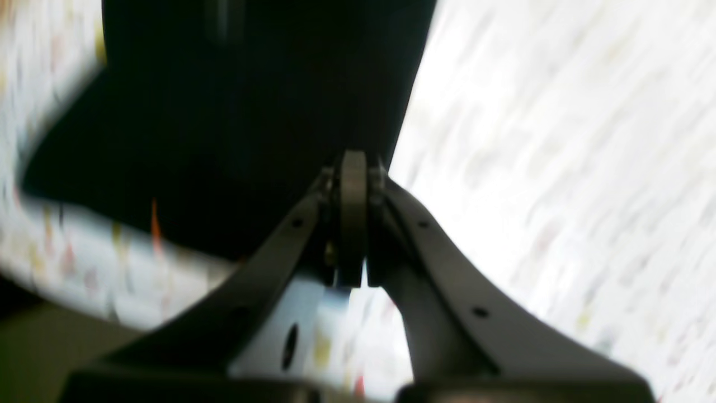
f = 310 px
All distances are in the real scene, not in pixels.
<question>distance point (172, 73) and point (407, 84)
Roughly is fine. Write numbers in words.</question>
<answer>fifteen centimetres</answer>
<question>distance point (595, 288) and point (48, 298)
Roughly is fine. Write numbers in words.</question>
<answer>forty-two centimetres</answer>
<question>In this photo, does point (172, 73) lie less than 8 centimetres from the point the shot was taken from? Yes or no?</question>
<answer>no</answer>
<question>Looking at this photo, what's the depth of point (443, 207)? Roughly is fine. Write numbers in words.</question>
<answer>twenty-one centimetres</answer>
